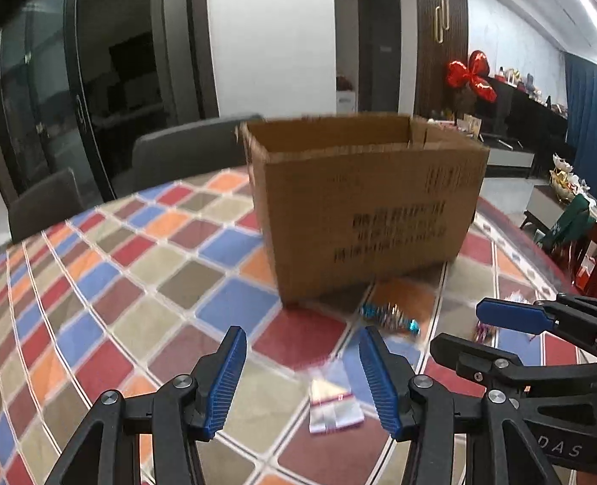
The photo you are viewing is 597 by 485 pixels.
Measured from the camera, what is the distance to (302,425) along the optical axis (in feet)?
0.538

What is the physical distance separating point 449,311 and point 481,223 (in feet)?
0.717

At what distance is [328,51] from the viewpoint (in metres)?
1.040

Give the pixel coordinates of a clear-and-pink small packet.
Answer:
(334, 408)

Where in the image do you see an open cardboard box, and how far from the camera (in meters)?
(370,205), 0.204 meters

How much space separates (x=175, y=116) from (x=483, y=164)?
1.518m

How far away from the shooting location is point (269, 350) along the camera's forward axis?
0.719ft

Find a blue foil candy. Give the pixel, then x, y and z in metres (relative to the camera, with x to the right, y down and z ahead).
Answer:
(387, 316), at (0.082, 0.067, 0.224)

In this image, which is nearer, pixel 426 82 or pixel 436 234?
pixel 436 234

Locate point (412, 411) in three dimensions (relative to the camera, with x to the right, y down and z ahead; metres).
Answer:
(0.034, 0.050, 0.061)

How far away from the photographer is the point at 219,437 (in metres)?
0.155

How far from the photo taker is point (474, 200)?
0.770 feet

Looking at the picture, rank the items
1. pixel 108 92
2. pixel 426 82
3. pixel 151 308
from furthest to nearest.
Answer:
1. pixel 108 92
2. pixel 426 82
3. pixel 151 308

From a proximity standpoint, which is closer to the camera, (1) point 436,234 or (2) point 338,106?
(1) point 436,234

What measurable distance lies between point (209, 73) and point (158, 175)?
73.0 centimetres

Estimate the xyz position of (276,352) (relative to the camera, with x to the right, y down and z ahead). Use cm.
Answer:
(-2.0, 9.6, 21.7)

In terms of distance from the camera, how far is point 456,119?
81.05 inches

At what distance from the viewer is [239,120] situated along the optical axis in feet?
1.914

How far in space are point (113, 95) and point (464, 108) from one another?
400.2cm

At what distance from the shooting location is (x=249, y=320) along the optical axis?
246 mm
